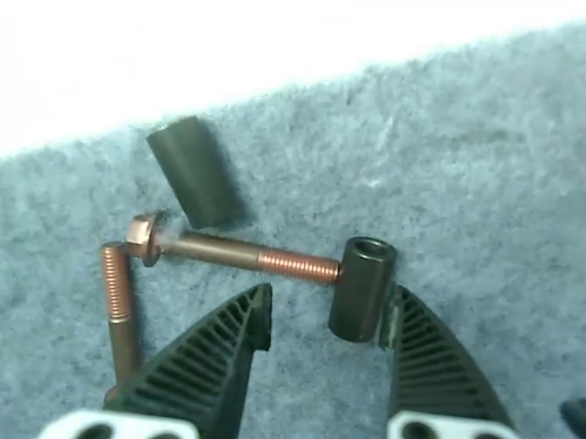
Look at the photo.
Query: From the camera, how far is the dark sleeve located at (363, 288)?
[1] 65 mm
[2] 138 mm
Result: 2
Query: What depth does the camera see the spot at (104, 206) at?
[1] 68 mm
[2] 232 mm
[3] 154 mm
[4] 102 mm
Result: 3
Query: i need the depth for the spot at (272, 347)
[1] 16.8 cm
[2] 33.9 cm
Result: 1
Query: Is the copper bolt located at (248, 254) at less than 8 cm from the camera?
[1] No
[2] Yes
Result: 1
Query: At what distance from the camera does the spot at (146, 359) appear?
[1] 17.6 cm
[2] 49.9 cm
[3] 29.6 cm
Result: 1
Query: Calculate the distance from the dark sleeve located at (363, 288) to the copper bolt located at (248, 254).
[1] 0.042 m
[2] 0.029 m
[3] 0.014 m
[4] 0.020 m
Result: 1
